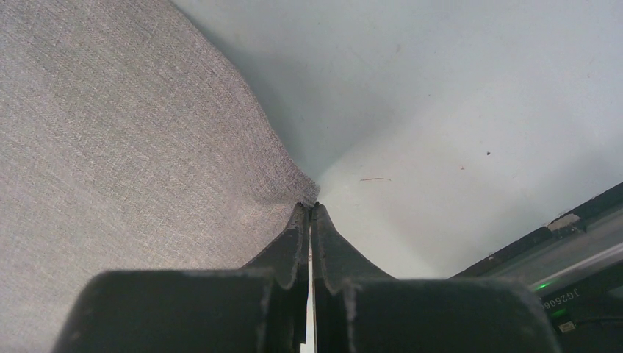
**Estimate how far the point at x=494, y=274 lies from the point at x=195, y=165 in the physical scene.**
185 millimetres.

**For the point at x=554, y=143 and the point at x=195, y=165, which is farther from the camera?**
The point at x=195, y=165.

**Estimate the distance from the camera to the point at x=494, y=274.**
186 millimetres.

